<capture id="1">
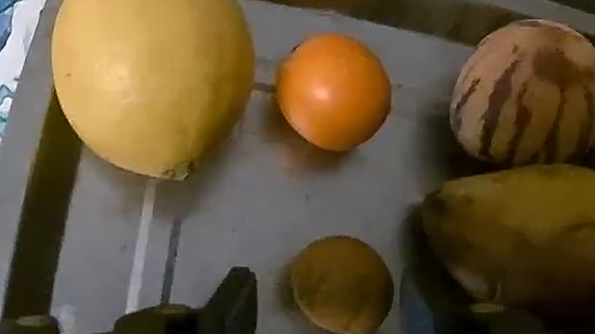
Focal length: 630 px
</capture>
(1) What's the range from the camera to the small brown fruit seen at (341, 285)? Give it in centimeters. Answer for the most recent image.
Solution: 16.5 cm.
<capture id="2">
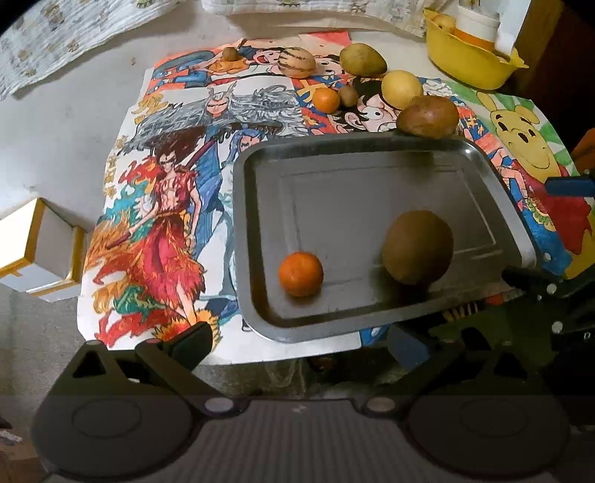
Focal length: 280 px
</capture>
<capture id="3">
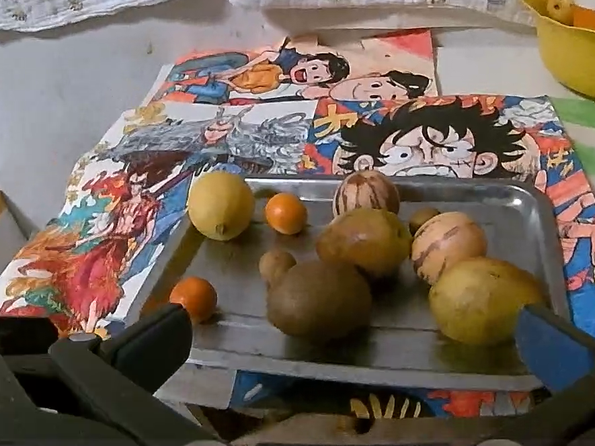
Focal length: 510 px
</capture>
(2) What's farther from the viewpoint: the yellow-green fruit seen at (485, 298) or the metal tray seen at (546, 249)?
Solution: The metal tray.
